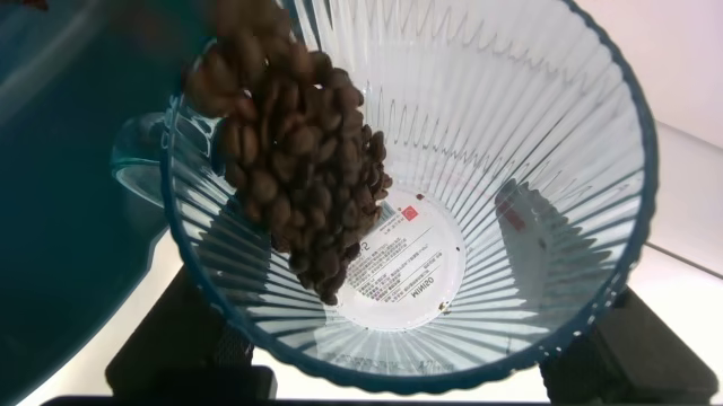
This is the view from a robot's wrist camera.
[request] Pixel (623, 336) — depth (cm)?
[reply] 7.8 cm
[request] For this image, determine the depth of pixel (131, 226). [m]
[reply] 0.148 m
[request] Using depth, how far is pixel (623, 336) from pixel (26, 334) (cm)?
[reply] 17.2 cm
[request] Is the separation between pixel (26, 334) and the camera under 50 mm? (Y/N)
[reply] N
